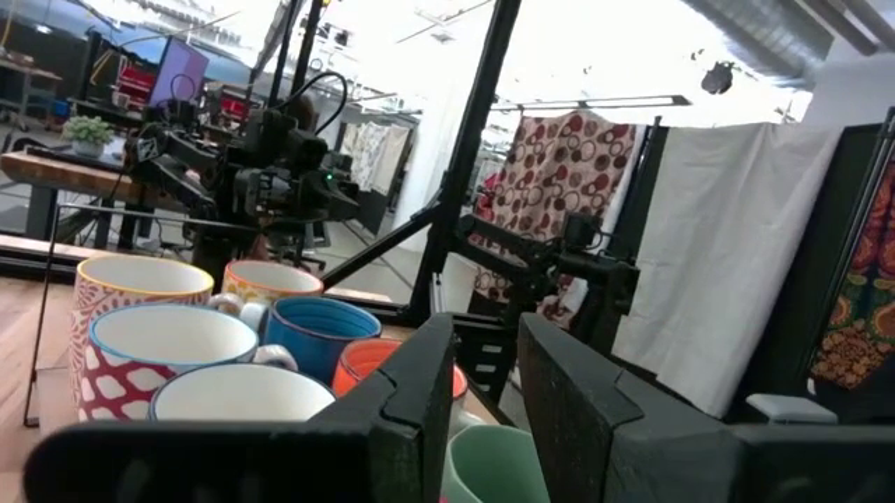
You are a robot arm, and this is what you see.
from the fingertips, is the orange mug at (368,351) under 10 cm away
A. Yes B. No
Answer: B
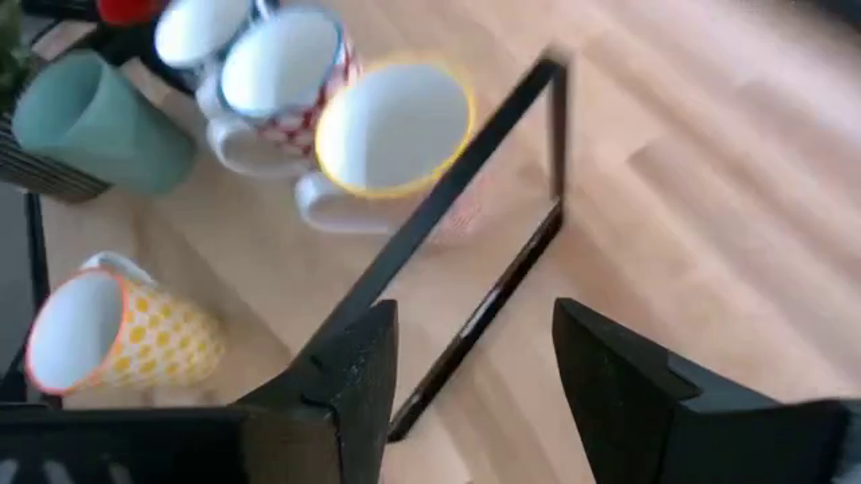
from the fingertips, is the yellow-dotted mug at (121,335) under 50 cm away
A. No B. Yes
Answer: B
